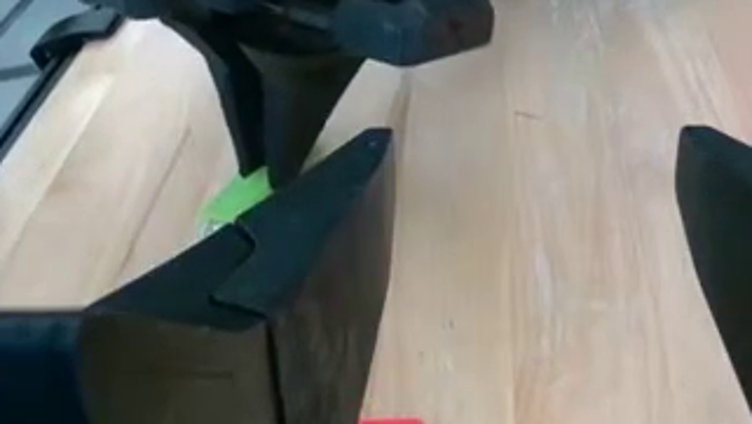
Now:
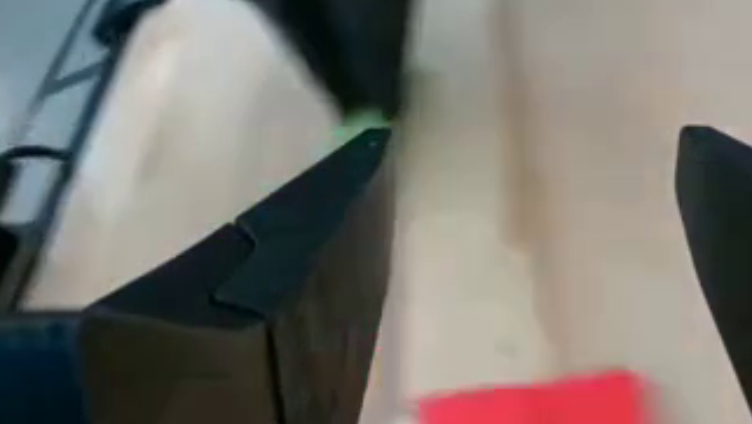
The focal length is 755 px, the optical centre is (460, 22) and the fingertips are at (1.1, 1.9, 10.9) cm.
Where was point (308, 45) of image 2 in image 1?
[233, 111]
